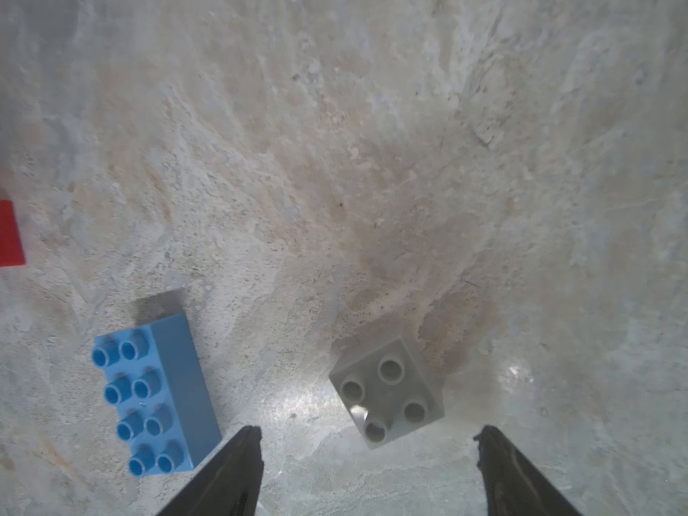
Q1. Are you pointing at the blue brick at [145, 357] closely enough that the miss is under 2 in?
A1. no

